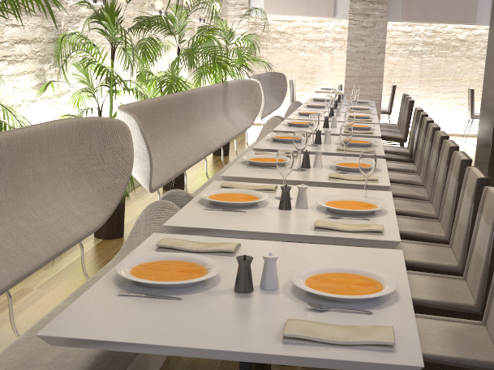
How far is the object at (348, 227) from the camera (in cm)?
291.0
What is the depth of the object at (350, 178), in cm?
403.2
